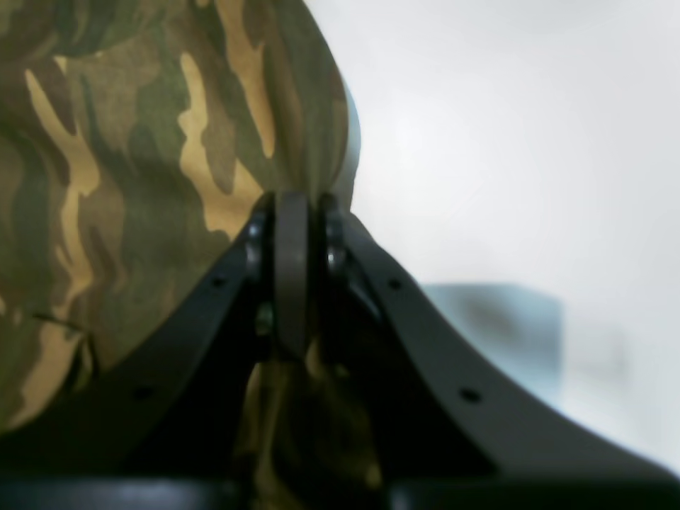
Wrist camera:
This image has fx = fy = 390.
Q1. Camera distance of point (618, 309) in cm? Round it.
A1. 11

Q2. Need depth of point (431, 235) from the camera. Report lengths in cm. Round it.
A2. 12

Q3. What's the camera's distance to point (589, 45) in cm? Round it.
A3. 11

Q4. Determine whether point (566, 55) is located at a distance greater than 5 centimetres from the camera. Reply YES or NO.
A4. YES

